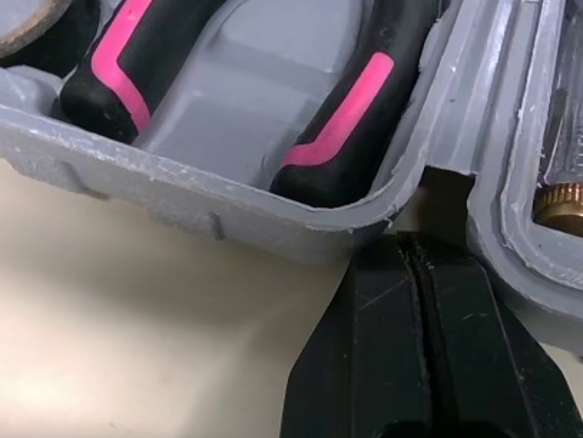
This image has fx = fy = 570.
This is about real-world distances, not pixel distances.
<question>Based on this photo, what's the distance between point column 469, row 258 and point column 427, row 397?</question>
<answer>3.0 cm</answer>
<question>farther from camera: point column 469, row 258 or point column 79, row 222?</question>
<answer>point column 79, row 222</answer>
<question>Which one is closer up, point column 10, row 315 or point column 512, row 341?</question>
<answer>point column 512, row 341</answer>
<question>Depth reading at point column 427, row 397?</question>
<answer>5.9 cm</answer>
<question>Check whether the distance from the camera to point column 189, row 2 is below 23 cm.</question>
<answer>yes</answer>
